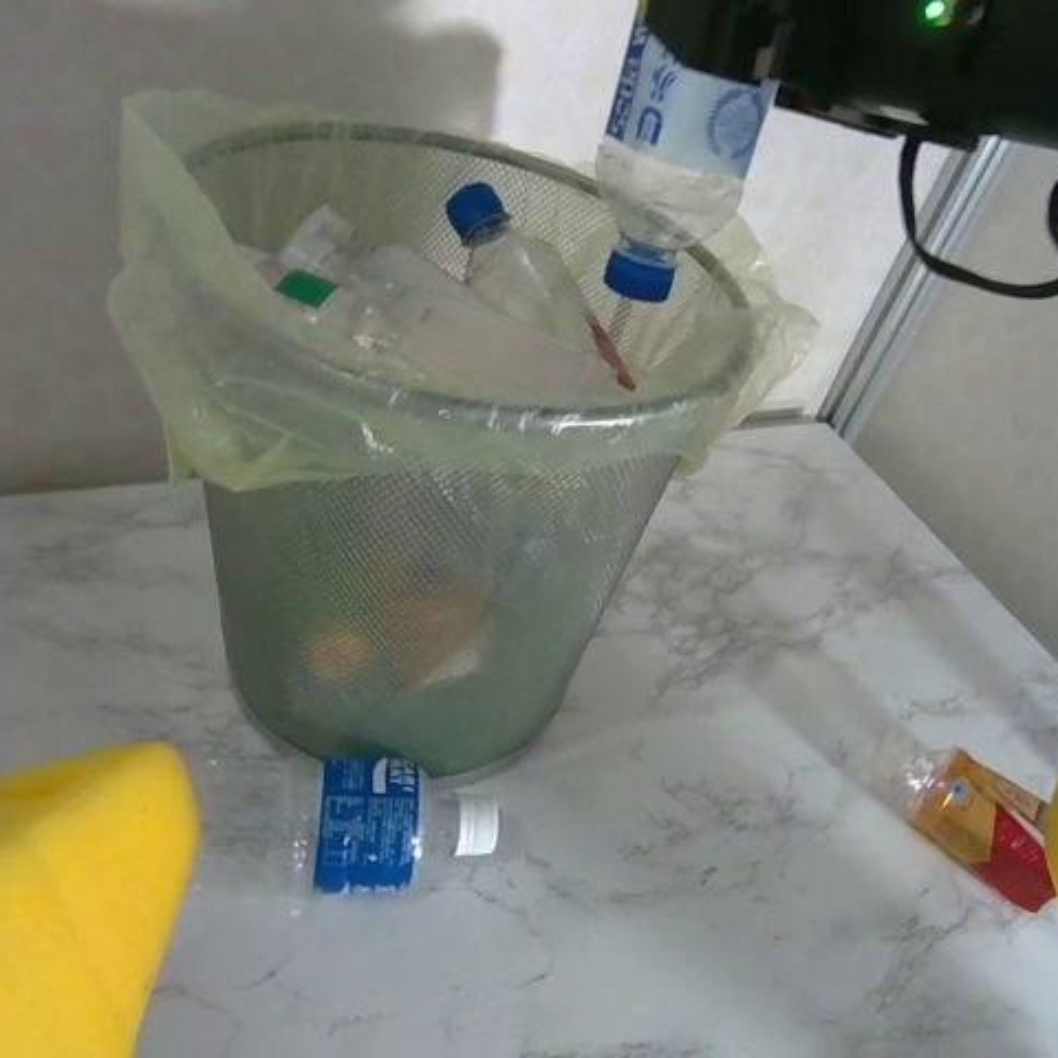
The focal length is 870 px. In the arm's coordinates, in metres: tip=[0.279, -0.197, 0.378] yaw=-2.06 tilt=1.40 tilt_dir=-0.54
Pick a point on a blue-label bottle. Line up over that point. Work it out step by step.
Blue-label bottle: at (373, 821)
Where the gripper would land: below the picture
Offset right in the picture ≈ -0.035 m
Offset up in the picture ≈ 0.170 m
Picture right, in the arm's axes = (cos(yaw), sin(yaw)) = (cos(-2.06), sin(-2.06)) = (-0.470, -0.883)
Picture up, in the arm's axes = (-sin(yaw), cos(yaw)) = (0.883, -0.470)
Move = offset right · picture right + offset up · picture up = -0.035 · (-0.470, -0.883) + 0.170 · (0.883, -0.470) = (0.167, -0.049) m
Goal = tip + move = (0.279, -0.197) + (0.167, -0.049) = (0.446, -0.246) m
Distance to move = √(0.167² + (-0.049)²) = 0.174 m
Lined up already (within 0.02 m)? 0.174 ≥ 0.02, so no
